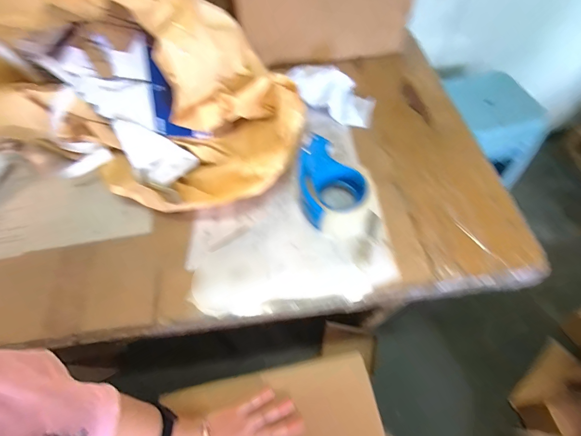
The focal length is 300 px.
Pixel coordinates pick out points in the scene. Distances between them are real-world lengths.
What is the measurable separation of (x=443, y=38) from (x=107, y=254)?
1203mm

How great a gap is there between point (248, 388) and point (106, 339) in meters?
0.215

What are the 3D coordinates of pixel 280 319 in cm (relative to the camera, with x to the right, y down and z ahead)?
(-1.5, 15.2, 45.2)

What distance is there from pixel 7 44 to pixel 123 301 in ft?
1.743

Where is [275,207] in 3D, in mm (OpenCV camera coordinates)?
(-24, -18, 489)

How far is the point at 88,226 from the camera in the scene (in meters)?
0.507

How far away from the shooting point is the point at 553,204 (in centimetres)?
133.2

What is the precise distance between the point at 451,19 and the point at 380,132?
731mm

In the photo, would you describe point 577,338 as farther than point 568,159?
No

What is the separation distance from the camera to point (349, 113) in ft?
1.915

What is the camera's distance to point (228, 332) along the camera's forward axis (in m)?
1.059

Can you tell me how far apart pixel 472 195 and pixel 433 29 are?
811 millimetres

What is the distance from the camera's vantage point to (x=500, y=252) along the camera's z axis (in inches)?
17.67

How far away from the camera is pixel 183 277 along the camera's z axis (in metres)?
0.455

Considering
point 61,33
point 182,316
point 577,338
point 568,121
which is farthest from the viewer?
point 568,121

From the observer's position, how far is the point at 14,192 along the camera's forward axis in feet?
1.757

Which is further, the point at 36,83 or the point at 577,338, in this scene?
the point at 577,338

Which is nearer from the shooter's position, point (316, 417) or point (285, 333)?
point (316, 417)

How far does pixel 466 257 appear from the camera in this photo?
0.451 meters

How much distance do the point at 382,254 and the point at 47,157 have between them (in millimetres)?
639

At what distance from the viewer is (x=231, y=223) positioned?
19.27 inches

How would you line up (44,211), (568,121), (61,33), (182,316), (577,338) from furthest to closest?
(568,121), (577,338), (61,33), (44,211), (182,316)

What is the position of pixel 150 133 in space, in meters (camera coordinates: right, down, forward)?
(-0.247, -0.149, 0.531)
